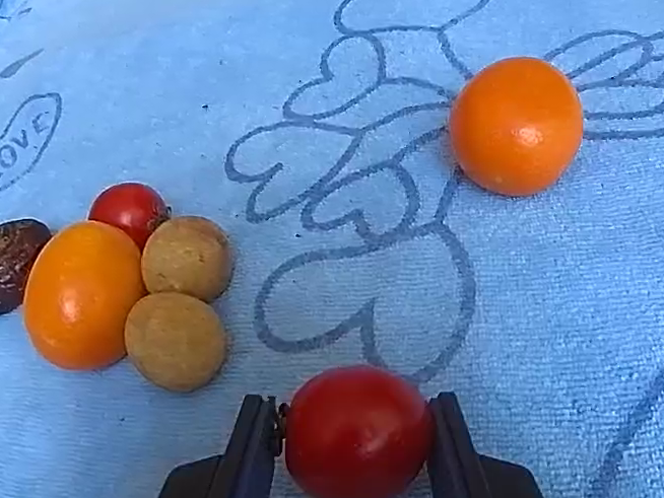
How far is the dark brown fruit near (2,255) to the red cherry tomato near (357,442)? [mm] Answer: 162mm
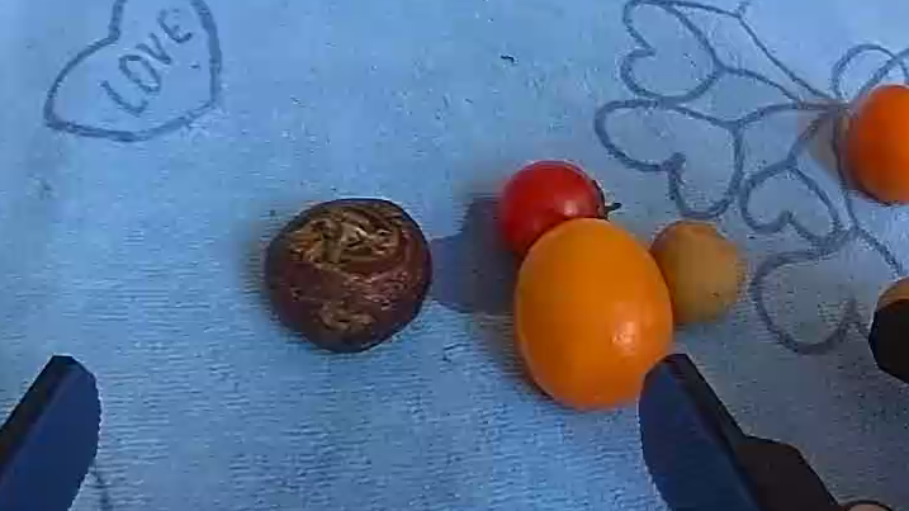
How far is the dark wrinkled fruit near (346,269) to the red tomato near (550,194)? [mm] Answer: 57mm
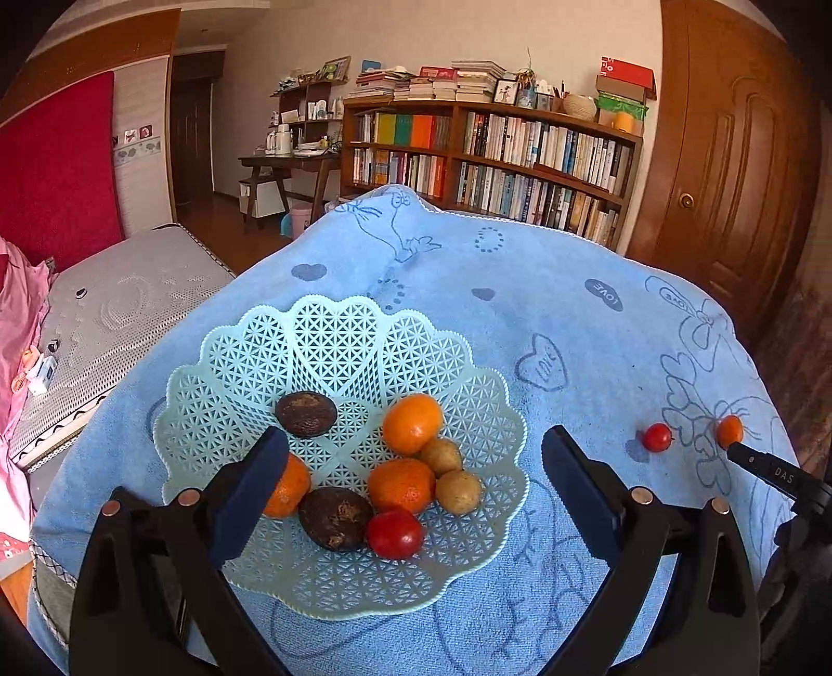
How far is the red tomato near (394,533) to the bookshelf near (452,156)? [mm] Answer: 1540mm
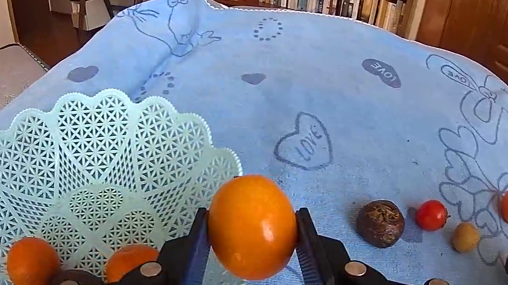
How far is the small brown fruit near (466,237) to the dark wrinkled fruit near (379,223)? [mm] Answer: 88mm
